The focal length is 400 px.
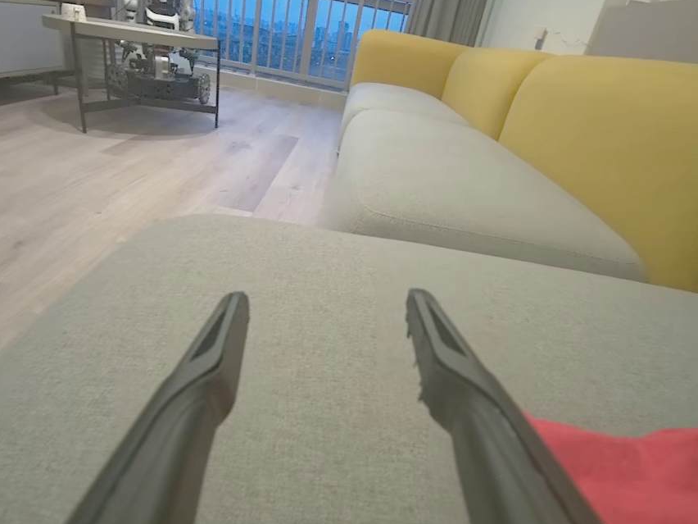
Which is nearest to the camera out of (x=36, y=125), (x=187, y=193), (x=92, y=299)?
(x=92, y=299)

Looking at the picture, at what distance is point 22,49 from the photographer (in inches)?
63.87

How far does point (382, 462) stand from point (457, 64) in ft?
7.568

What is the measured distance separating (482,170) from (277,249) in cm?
64.9

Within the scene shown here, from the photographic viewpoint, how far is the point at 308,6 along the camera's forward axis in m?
2.823

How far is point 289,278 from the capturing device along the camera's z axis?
36.6 cm

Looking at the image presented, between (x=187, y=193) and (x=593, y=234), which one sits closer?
(x=593, y=234)

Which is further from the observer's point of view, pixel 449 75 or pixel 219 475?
pixel 449 75

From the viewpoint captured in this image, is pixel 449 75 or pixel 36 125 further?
pixel 449 75

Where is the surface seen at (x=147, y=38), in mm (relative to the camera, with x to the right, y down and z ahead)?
(-797, -885, 1467)

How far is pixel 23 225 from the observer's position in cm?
95.6

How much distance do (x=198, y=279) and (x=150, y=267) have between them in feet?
0.165

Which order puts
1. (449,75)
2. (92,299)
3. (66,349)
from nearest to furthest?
(66,349), (92,299), (449,75)

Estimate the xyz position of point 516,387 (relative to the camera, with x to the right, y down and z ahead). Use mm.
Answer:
(118, 88, 293)

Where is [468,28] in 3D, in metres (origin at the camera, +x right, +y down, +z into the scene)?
(0.840, -1.648, 2.749)

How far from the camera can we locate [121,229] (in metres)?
1.026

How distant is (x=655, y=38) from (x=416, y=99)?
0.884 metres

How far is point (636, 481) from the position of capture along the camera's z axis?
222mm

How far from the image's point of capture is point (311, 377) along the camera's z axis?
10.62 inches

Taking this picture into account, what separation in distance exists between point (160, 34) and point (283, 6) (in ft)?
5.566

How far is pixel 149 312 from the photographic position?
29.7 cm

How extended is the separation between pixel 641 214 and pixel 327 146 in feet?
4.865

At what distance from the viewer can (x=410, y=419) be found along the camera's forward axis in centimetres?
25.5
